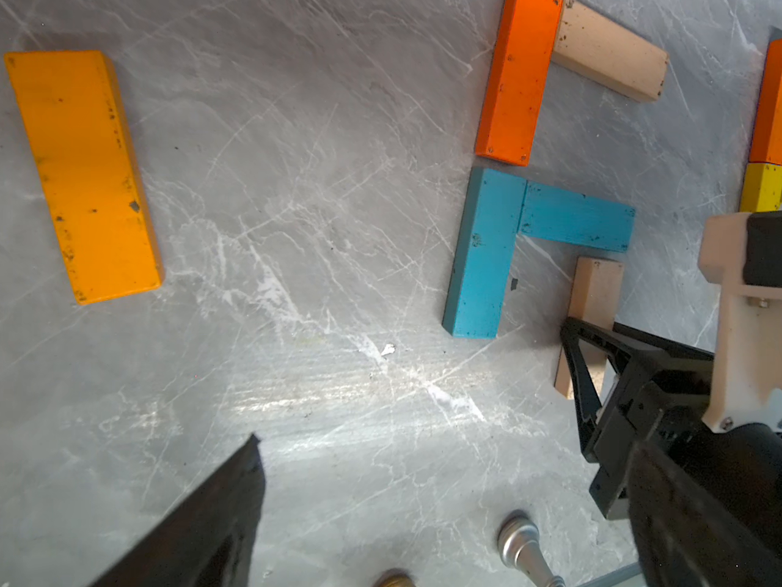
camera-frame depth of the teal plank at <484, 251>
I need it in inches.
9.0 in.

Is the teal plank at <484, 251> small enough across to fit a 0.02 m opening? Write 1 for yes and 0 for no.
0

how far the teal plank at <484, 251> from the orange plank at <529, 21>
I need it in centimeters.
11.9 cm.

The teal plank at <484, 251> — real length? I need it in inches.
3.5 in.

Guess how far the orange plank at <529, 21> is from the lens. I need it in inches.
8.7 in.

